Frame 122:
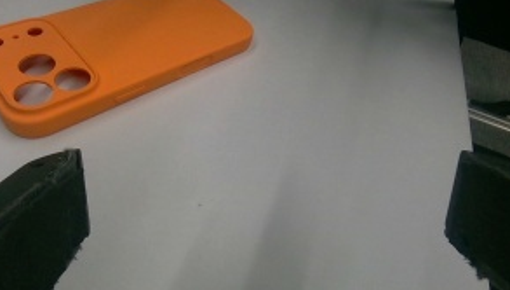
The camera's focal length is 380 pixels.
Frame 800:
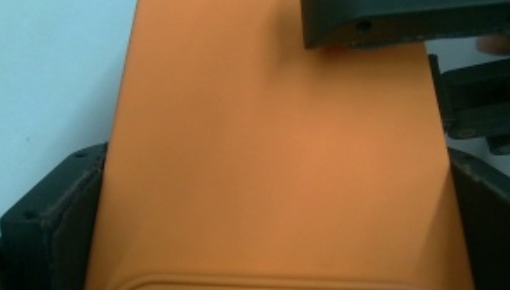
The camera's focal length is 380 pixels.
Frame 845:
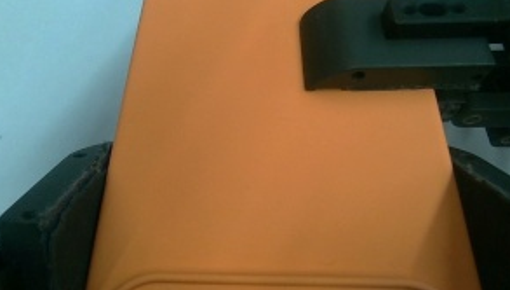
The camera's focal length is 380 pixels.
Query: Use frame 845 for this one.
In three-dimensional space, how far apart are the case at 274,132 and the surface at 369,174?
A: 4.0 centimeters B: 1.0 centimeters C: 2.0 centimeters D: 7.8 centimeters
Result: C
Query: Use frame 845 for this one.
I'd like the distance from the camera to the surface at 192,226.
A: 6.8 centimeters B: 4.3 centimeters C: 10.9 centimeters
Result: A
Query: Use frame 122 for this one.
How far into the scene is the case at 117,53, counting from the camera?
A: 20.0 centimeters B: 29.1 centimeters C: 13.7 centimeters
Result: A
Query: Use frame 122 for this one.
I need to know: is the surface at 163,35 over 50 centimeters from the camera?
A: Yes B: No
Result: B
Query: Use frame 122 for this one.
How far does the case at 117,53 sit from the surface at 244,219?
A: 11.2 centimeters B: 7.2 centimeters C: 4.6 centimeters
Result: A
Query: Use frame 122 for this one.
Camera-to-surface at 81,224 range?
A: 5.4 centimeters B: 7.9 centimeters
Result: B
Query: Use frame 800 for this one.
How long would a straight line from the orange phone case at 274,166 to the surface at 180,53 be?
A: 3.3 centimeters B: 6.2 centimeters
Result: A
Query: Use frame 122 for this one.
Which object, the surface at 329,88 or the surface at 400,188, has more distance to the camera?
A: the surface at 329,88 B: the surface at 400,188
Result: A
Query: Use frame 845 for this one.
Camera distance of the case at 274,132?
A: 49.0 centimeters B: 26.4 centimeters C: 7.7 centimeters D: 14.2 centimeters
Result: C
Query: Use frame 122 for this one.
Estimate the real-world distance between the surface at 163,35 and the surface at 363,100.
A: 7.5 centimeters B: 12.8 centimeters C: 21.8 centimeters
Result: B
